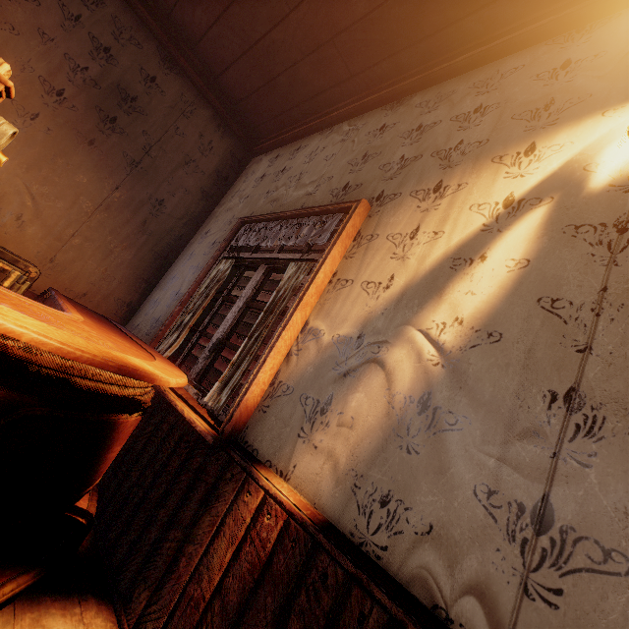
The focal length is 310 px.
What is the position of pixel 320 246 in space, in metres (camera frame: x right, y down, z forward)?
(0.10, -1.10, 5.07)

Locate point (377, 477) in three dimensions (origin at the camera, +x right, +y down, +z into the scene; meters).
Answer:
(0.22, 0.57, 1.11)

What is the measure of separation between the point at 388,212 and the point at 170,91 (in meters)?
3.28

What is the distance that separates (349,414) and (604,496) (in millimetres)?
781

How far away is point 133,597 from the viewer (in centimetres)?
139

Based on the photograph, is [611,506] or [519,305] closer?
[611,506]

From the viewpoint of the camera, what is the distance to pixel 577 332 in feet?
3.26

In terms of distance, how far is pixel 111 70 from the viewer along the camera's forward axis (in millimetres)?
3188

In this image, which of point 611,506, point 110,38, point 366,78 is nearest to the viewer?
point 611,506

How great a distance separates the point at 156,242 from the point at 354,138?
2.50 m

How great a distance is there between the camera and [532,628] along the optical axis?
2.38 ft

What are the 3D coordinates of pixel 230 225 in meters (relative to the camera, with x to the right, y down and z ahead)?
(-0.91, -0.96, 3.41)

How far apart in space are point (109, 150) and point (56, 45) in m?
0.89

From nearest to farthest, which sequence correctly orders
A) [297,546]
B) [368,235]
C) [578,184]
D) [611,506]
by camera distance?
[611,506] → [297,546] → [578,184] → [368,235]

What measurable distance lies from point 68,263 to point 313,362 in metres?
3.05

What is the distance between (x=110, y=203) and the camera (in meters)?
3.35

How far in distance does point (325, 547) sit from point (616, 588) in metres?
0.74

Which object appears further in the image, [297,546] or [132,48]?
[132,48]

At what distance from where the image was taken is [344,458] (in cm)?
121

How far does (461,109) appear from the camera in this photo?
2.05 m

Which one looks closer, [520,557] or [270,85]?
[520,557]

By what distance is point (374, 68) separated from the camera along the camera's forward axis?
9.01 feet

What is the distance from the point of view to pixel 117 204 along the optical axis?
3.39 m
